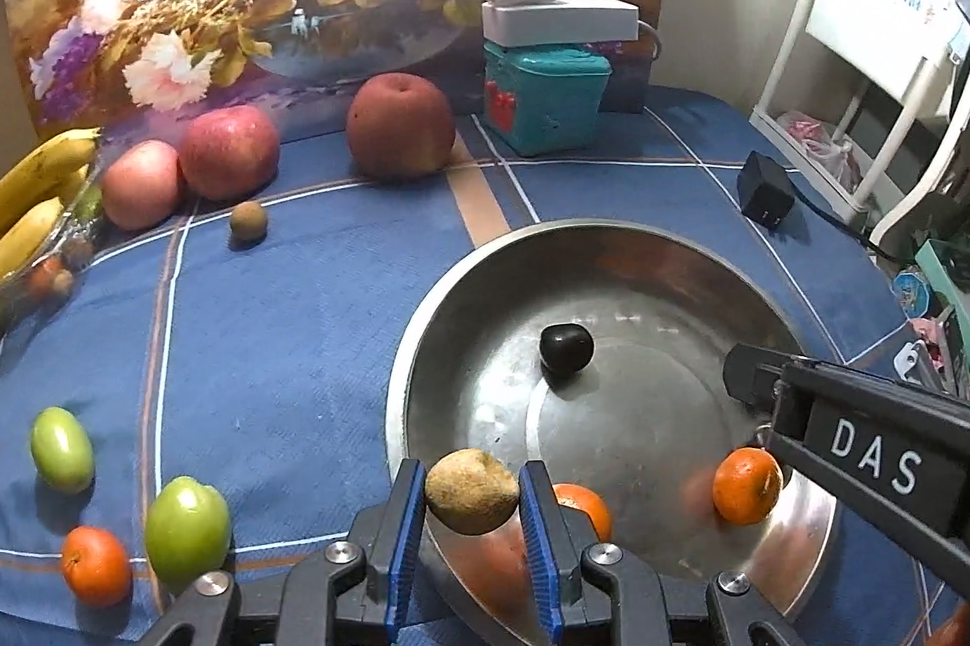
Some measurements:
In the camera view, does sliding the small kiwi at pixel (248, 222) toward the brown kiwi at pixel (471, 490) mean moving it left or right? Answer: right
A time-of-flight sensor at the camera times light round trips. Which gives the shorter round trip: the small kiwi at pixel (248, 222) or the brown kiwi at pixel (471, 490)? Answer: the brown kiwi
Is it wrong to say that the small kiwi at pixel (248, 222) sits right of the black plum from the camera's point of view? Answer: yes
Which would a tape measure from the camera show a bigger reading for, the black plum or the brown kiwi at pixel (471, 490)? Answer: the black plum
